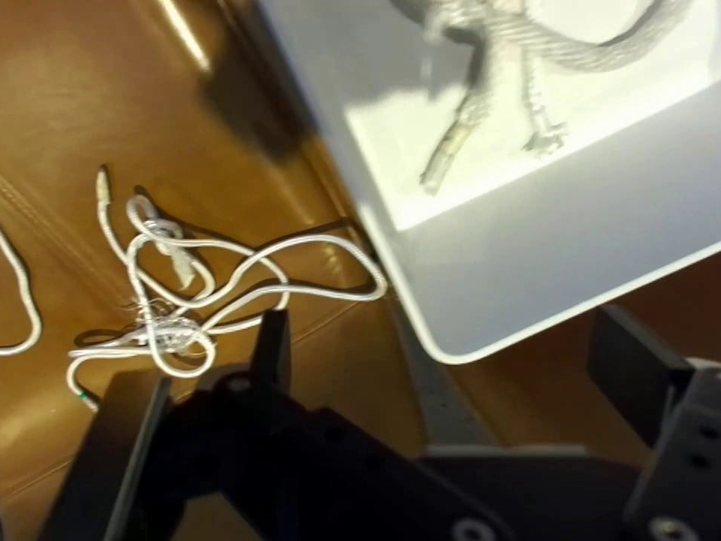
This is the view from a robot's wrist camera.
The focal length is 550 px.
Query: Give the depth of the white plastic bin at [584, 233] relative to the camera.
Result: Maybe 0.380 meters.
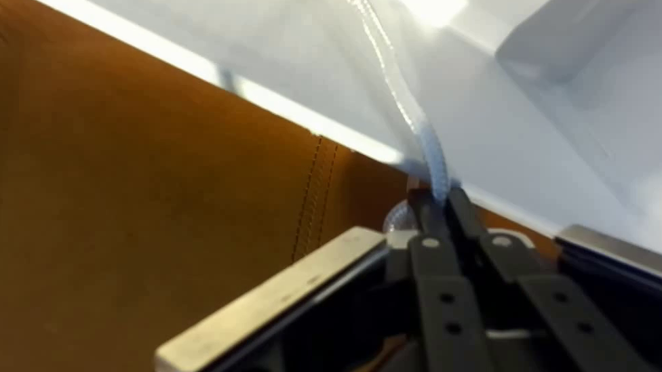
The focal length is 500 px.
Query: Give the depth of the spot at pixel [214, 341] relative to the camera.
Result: Maybe 0.089 meters.
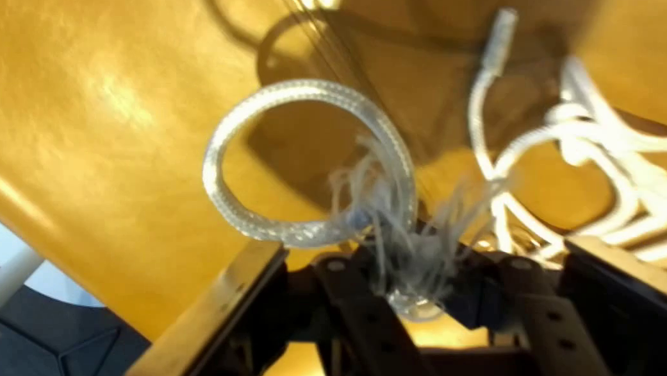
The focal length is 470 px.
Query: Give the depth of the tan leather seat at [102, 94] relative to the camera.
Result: Maybe 0.239 meters.
